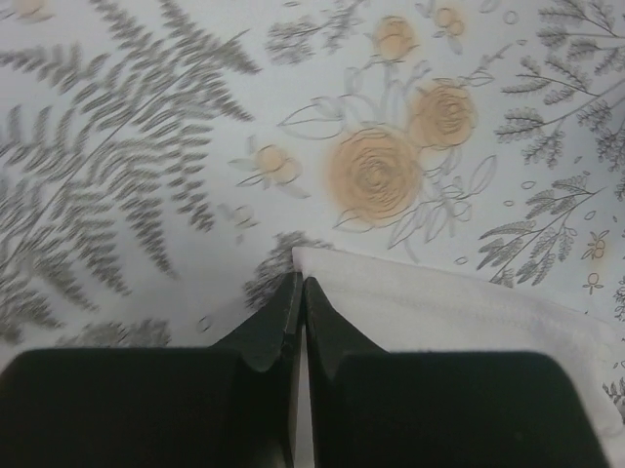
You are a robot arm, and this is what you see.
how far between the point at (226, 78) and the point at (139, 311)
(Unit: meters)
Best guess: 0.095m.
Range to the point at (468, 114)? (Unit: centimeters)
Its depth is about 16.6cm.
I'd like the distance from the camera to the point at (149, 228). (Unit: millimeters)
The camera is 143mm from the point at (149, 228).
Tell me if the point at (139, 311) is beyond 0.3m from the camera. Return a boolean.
false
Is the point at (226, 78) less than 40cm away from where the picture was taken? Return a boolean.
true
